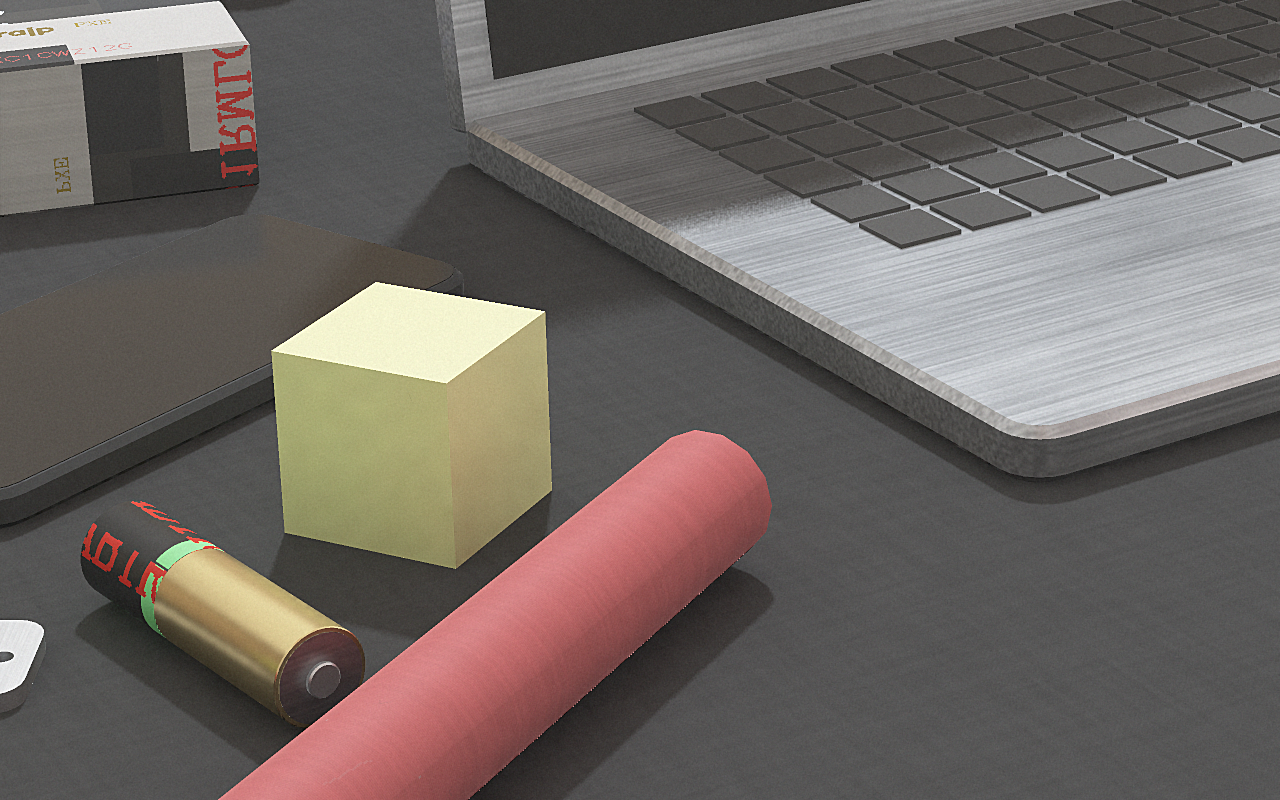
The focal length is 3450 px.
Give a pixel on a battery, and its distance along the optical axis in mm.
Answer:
[222, 612], 584 mm

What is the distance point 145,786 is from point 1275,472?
231 millimetres

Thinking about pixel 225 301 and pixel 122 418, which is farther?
pixel 225 301

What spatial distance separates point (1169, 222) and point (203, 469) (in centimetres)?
22.2

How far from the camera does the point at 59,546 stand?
0.65 m

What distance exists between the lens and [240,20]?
3.099 feet

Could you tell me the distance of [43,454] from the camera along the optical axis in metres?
0.66

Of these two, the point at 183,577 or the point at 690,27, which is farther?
the point at 690,27

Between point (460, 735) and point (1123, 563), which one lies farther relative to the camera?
point (1123, 563)

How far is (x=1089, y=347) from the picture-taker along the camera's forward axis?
0.69 meters

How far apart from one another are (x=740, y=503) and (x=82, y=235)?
240 mm

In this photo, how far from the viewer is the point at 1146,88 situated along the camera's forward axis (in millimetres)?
833

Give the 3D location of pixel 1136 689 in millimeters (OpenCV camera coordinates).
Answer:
(84, 49, 584)

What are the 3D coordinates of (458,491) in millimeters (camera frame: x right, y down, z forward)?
(-33, 17, 628)

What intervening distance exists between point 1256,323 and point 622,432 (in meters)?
0.13

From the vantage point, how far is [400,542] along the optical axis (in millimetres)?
636

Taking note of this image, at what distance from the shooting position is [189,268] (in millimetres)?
752

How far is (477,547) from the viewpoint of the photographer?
2.095 ft
